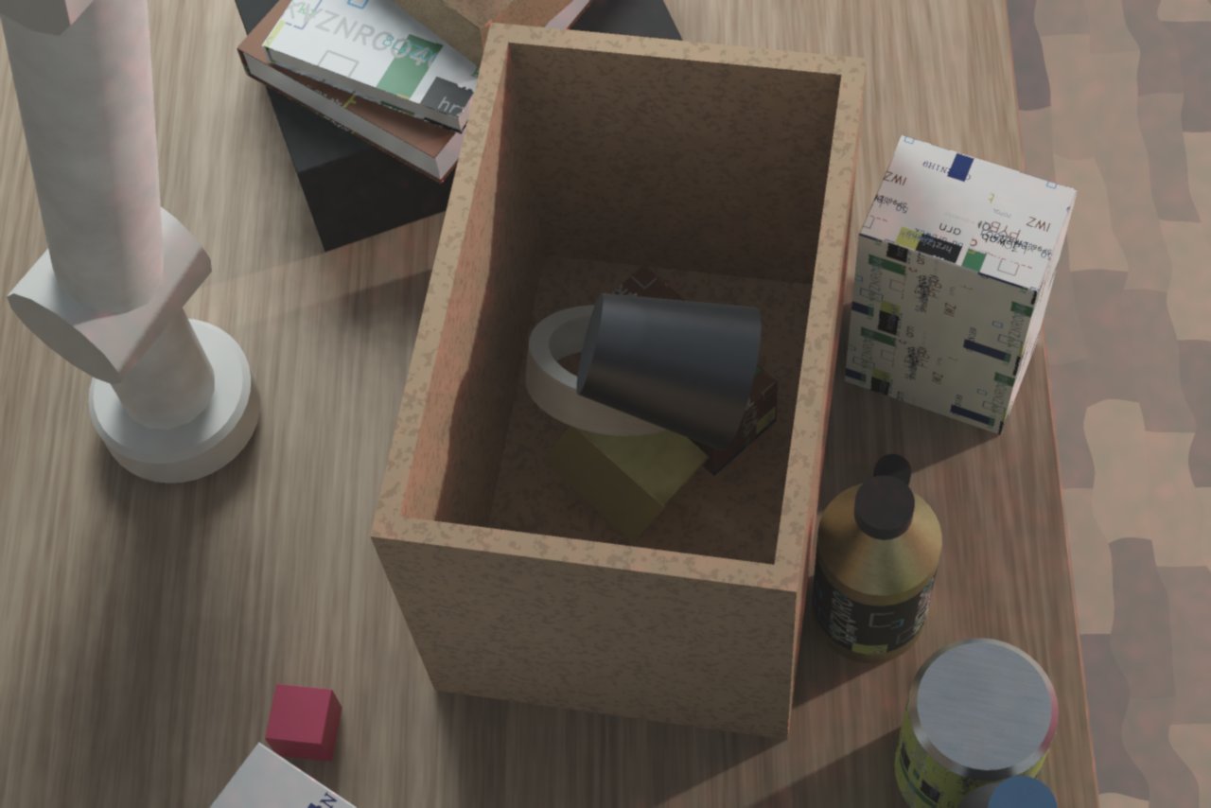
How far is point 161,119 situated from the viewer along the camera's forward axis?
1326 millimetres

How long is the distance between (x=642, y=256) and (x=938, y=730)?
38.0 centimetres

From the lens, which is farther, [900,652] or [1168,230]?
[1168,230]

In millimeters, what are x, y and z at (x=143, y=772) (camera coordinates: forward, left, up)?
(1123, 258, -206)

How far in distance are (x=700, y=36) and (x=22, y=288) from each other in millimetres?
496

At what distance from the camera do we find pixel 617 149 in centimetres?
113.9

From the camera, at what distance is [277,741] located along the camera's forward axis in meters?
1.096

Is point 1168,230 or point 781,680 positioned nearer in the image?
point 781,680

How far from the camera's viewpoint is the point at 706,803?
109.6 centimetres

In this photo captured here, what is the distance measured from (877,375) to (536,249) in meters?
0.221

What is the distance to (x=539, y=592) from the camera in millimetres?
969

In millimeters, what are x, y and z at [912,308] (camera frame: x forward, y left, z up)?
(1102, -168, 52)

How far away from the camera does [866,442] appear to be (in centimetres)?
118.8

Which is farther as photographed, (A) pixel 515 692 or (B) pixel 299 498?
(B) pixel 299 498

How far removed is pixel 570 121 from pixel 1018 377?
294 millimetres

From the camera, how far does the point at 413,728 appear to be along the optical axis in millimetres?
1125

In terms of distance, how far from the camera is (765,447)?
3.896 ft
